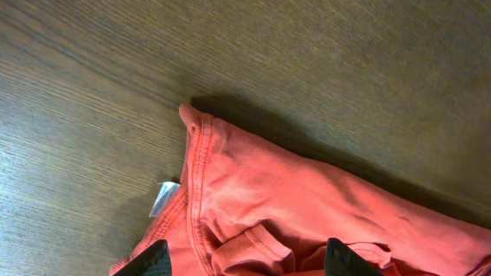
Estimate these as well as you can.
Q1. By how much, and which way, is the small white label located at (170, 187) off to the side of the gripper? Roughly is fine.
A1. left 6 cm

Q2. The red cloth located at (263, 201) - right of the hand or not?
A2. yes

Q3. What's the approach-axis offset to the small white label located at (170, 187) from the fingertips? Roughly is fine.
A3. around 12 cm

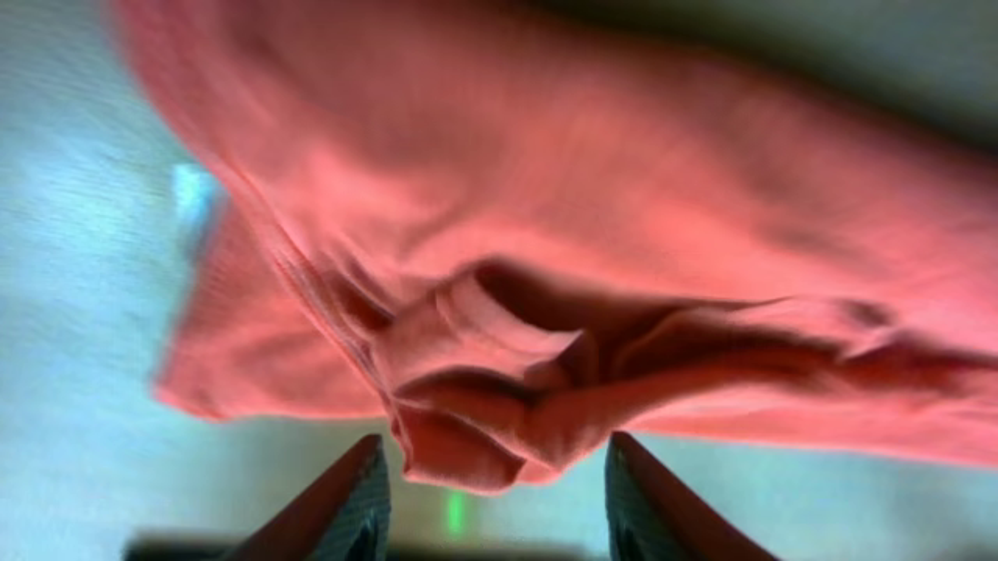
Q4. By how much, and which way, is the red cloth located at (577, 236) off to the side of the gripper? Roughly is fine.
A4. right 2 cm

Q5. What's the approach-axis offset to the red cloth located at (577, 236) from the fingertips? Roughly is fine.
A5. around 5 cm

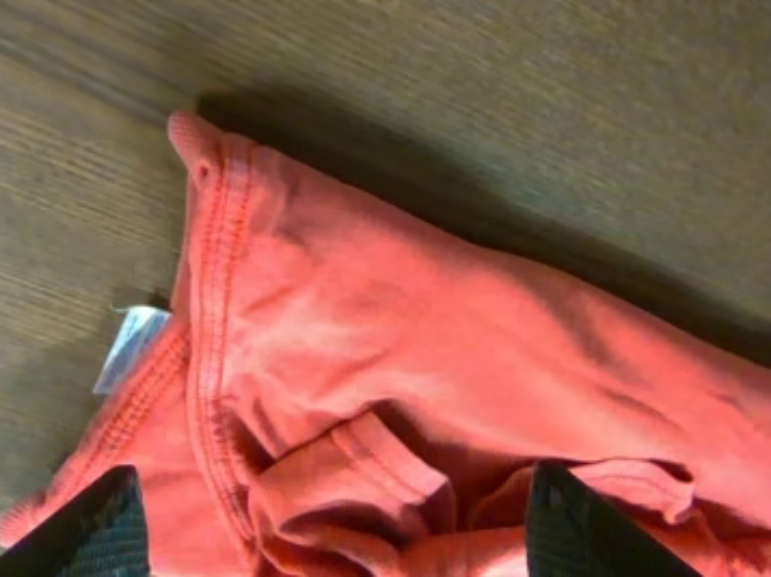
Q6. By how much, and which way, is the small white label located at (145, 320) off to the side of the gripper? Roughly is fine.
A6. left 6 cm

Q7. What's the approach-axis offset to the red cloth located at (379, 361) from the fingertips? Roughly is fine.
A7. around 11 cm

